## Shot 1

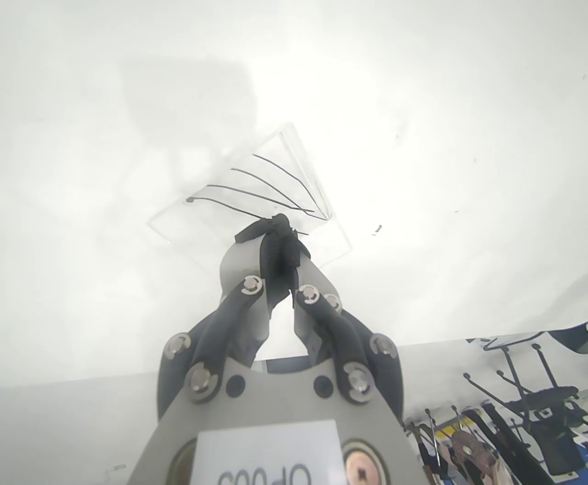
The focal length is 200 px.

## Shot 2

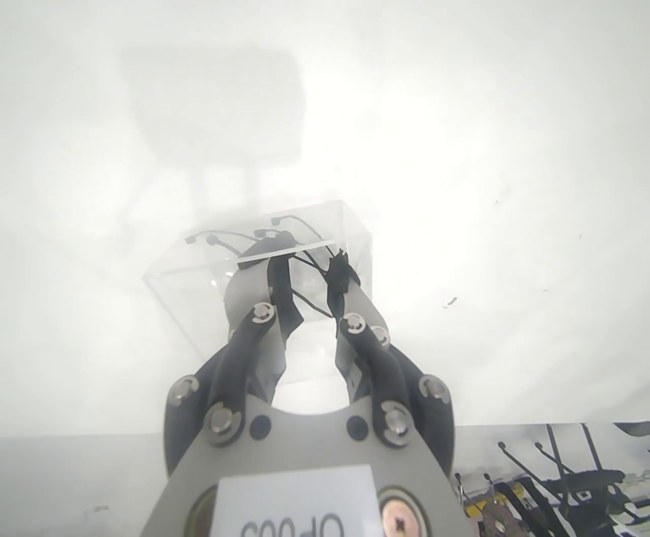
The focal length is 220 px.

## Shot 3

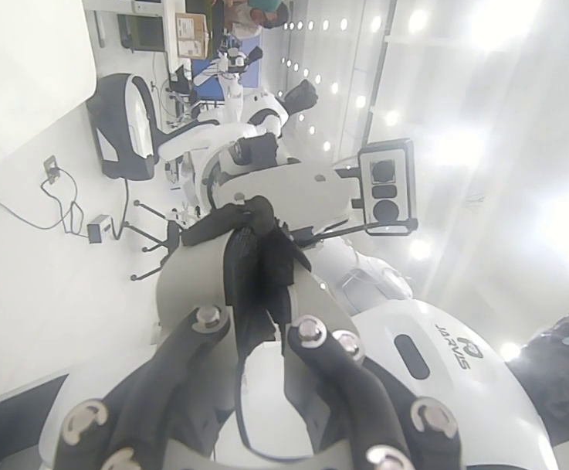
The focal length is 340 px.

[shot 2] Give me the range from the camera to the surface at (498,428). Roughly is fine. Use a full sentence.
From where the picture was taken, the surface at (498,428) is about 2006 mm away.

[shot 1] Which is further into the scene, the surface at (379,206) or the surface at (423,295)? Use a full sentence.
Out of the surface at (379,206) and the surface at (423,295), the one further from the camera is the surface at (423,295).

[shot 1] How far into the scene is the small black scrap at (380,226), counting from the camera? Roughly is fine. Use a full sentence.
Along the camera's viewing axis, the small black scrap at (380,226) is 191 mm out.

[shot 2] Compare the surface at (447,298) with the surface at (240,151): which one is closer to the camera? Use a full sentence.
Of the surface at (447,298) and the surface at (240,151), the one in front from the camera's view is the surface at (240,151).

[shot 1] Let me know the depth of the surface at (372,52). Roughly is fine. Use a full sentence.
The estimated depth of the surface at (372,52) from the camera is 121 mm.

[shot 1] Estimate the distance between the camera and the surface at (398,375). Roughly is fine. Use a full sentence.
The surface at (398,375) appears at a camera distance of 67 mm.

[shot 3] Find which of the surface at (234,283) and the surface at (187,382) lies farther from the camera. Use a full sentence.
Depth comparison of the surface at (234,283) and the surface at (187,382): the farther is the surface at (234,283).

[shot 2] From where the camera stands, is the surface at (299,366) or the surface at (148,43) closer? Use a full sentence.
Looking at the surface at (299,366) and the surface at (148,43), the camera sits closer to the surface at (148,43).

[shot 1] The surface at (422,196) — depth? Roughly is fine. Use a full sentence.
Measured from the camera, the surface at (422,196) is 180 mm away.

